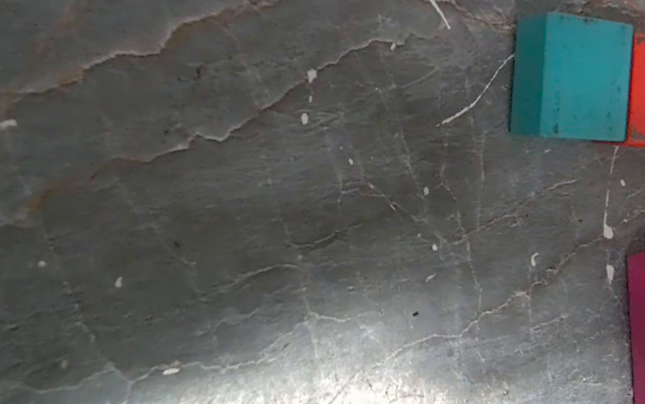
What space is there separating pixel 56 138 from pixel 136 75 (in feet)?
0.064

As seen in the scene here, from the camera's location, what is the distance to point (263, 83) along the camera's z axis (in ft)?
0.407

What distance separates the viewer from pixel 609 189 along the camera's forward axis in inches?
6.05

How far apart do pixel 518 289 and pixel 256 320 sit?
0.245 feet

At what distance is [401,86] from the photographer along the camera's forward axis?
132 mm

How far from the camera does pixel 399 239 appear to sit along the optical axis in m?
0.138

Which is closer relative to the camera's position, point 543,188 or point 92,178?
point 92,178

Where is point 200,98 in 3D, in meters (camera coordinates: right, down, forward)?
(-0.026, -0.022, 0.121)

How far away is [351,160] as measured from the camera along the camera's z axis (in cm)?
13.2

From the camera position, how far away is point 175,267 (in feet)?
0.413

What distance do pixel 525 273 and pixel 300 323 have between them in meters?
0.067

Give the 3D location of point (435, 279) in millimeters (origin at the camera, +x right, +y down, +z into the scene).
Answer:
(32, 19, 143)

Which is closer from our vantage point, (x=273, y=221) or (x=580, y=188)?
(x=273, y=221)

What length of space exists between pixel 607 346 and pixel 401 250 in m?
0.080

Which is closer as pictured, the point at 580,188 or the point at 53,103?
the point at 53,103

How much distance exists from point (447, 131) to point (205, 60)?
0.206 ft

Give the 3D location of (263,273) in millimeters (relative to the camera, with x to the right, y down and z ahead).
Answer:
(-13, 15, 131)

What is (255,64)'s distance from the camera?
12.3cm

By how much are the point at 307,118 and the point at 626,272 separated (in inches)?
4.46

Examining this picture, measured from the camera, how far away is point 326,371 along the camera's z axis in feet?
0.454

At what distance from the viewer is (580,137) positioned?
0.429 ft
